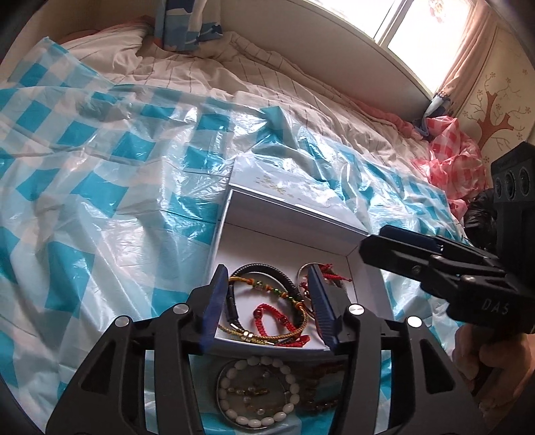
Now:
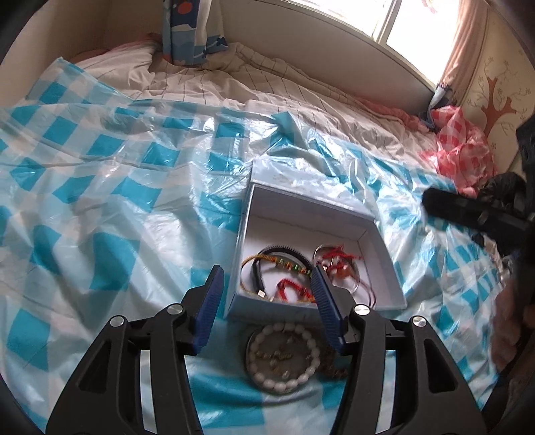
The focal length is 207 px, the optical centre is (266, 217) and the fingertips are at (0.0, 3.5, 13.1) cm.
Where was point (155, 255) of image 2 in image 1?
[111, 273]
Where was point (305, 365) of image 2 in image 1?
[283, 401]
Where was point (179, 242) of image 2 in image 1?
[141, 255]
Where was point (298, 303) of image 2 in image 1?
[275, 338]
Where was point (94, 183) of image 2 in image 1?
[57, 178]
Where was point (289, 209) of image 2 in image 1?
[272, 219]
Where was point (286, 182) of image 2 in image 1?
[269, 187]
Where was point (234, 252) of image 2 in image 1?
[205, 269]
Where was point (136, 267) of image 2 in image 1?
[89, 287]
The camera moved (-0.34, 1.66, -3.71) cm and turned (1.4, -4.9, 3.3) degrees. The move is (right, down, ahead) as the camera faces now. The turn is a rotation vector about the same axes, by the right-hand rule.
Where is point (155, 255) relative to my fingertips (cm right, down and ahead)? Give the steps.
Match in image 1: (111, 273)
Lens distortion: too large to triangulate
Depth by eye ≈ 15.8 cm
Right of the camera ≈ -9.5 cm
Down from the camera ≈ 3.2 cm
Offset = (right, down, depth) − fingertips = (-9.5, 3.2, 15.8) − (0.0, 3.5, 13.1) = (-9.5, -0.3, 2.7) cm
Between the fingers? no
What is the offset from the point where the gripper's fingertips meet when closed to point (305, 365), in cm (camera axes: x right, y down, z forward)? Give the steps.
Match in image 1: (283, 401)
Lens distortion: too large to triangulate
Depth by eye ≈ 15.1 cm
Right of the camera ≈ 3.7 cm
Down from the camera ≈ 13.4 cm
Offset = (right, down, depth) − fingertips = (3.7, 13.4, 15.1) − (0.0, 3.5, 13.1) = (3.7, 9.9, 2.0) cm
Between the fingers? no
